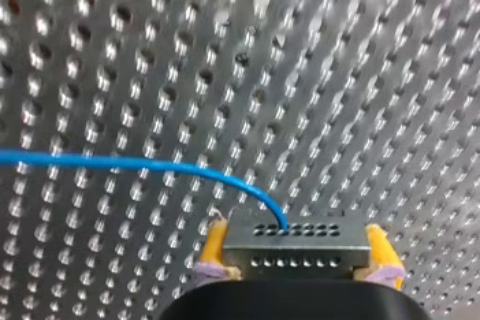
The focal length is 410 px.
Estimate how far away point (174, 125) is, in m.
0.213
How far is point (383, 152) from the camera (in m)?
0.246
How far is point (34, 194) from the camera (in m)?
0.220
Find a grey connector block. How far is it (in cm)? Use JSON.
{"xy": [294, 246], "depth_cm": 11.1}
